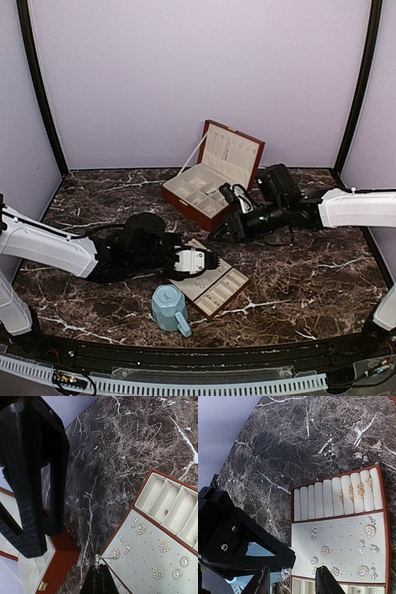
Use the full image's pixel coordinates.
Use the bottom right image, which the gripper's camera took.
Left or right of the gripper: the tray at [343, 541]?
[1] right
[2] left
[1]
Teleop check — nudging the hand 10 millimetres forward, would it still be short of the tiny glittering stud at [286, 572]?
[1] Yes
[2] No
[1]
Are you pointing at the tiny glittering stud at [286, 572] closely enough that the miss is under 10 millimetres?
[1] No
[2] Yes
[1]
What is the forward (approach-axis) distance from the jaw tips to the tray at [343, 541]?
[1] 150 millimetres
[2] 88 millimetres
[2]
